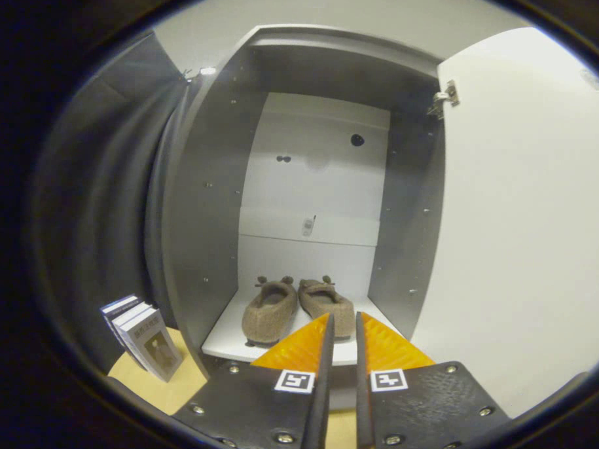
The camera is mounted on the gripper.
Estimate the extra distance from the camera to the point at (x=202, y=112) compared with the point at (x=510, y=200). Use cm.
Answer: approx. 9.6 cm
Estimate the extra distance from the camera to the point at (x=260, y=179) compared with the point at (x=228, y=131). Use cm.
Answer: approx. 17.3 cm
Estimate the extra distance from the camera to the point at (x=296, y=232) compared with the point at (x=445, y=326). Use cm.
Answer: approx. 32.1 cm
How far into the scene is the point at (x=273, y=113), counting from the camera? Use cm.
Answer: approx. 50.1 cm
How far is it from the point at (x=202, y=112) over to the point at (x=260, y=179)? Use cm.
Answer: approx. 29.0 cm
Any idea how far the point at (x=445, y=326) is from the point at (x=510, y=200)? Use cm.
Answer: approx. 19.0 cm
